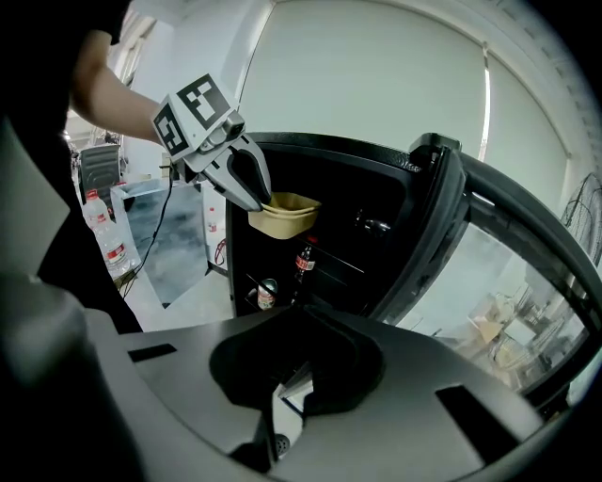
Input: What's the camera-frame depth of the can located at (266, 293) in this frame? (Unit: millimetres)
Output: 430
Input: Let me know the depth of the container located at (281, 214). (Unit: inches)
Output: 8.8
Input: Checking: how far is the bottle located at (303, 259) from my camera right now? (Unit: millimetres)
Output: 402
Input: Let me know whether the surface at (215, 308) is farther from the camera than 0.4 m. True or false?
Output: true
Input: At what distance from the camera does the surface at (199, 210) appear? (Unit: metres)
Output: 0.910
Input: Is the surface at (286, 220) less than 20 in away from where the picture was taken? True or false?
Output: true
